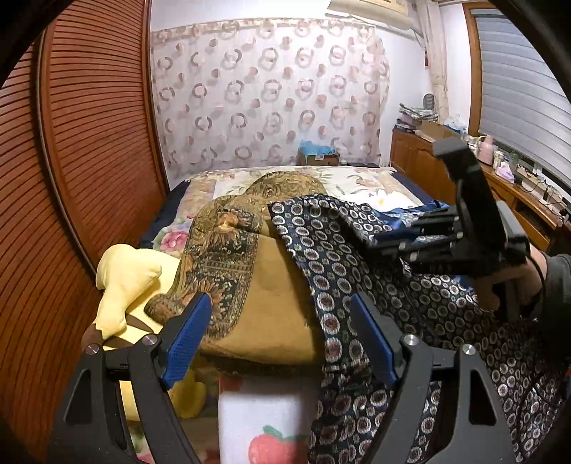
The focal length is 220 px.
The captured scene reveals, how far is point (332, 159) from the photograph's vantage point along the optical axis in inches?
66.93

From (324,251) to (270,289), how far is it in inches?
2.48

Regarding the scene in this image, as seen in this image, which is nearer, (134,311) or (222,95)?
(134,311)

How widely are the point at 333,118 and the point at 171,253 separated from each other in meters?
1.77

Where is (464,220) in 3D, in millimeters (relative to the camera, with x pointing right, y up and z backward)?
(144, 14, -125)

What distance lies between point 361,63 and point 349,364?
7.105 feet

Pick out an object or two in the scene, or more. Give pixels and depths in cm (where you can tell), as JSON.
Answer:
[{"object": "mustard patterned blanket", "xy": [264, 286], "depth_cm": 19.0}, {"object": "yellow plush toy", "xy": [125, 278], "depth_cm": 31.3}, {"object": "ring-patterned curtain", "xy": [268, 107]}, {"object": "slatted wooden doors", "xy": [89, 161]}]

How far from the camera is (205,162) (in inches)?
73.04

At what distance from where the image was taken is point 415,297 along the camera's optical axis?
0.21m

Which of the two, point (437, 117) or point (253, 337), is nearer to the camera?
point (253, 337)

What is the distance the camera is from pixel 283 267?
0.20 meters

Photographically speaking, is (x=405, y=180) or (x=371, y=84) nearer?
(x=405, y=180)

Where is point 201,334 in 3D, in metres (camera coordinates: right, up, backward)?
(-0.037, -0.046, -0.094)

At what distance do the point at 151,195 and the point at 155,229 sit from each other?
12.38 inches

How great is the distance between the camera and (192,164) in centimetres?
185.2

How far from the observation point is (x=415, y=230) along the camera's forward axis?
0.18m

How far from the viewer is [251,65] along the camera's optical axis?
1.38 meters

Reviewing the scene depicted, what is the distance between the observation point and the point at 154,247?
24.17 inches
